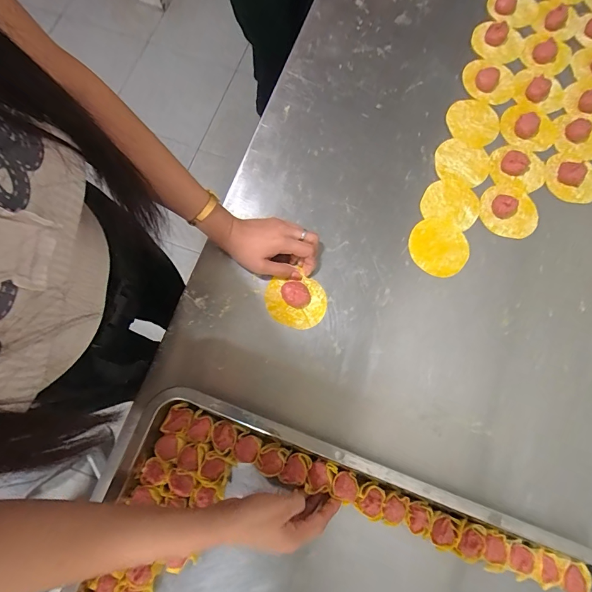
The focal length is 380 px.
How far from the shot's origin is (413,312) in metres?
0.503

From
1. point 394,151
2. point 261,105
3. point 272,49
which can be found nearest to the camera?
point 394,151

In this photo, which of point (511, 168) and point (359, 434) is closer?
point (359, 434)

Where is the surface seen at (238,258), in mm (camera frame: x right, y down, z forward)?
(-75, -49, 487)

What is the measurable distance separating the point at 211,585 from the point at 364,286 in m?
0.400

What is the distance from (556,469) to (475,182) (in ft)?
1.321

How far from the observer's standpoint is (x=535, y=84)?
0.588m

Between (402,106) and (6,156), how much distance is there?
0.559 metres

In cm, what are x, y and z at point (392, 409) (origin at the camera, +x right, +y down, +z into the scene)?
(12.2, 14.3, 47.6)

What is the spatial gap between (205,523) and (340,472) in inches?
6.29

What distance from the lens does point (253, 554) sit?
438mm

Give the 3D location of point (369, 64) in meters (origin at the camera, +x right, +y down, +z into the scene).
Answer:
(0.119, -0.376, 0.611)

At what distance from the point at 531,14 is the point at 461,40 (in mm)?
128

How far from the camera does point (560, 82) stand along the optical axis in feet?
1.976

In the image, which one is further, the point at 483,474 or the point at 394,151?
the point at 394,151

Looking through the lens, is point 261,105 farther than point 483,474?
Yes

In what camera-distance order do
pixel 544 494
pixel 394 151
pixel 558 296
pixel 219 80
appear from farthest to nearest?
pixel 219 80 > pixel 394 151 > pixel 558 296 > pixel 544 494

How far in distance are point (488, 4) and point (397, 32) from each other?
0.156 meters

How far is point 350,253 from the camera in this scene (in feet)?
1.723

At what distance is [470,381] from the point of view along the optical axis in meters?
0.481

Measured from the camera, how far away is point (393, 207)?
1.771 feet

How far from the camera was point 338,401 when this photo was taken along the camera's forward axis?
0.477 meters

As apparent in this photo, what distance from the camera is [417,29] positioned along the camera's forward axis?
63.6 centimetres
